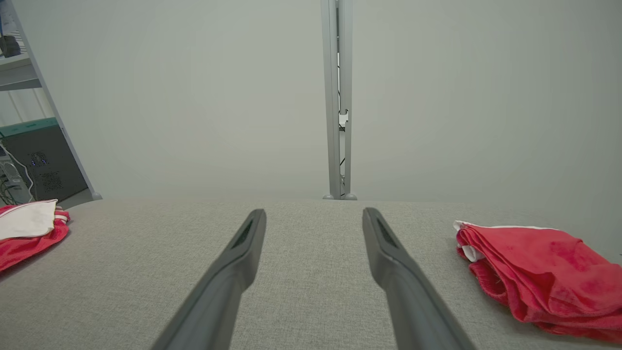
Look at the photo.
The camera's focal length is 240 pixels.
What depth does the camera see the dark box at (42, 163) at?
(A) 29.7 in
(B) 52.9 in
B
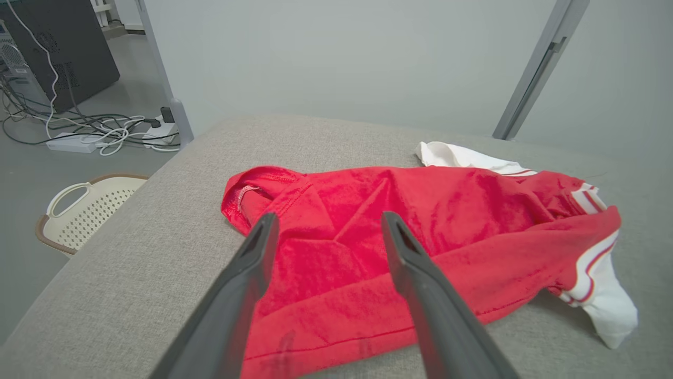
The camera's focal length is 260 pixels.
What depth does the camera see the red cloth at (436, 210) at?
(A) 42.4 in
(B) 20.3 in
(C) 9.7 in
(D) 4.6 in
C
